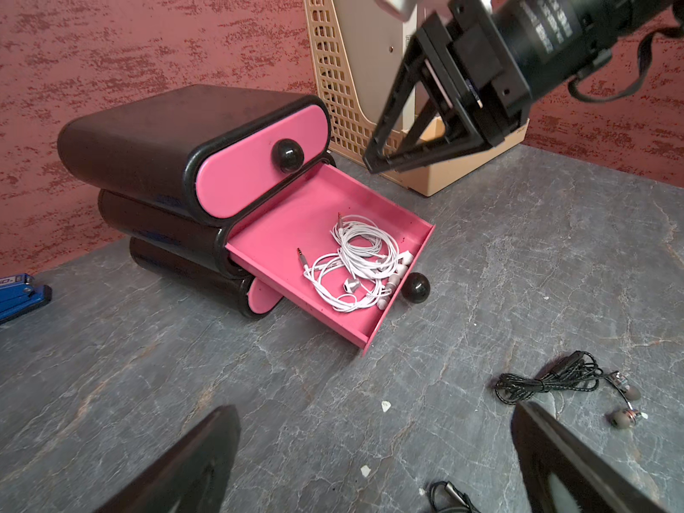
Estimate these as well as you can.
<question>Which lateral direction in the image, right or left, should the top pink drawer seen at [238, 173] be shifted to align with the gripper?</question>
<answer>Right</answer>
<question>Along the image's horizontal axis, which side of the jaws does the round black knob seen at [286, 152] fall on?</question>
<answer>Left</answer>
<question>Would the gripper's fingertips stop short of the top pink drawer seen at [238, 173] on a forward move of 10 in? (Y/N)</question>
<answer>N</answer>
